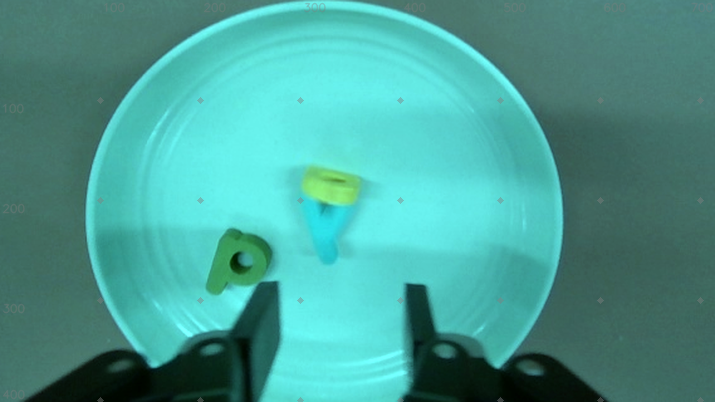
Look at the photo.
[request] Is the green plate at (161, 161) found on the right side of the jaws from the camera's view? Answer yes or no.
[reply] No
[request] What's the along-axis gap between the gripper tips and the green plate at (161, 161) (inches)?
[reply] 1.9 inches
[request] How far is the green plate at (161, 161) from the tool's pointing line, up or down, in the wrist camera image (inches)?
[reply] Up by 1.7 inches
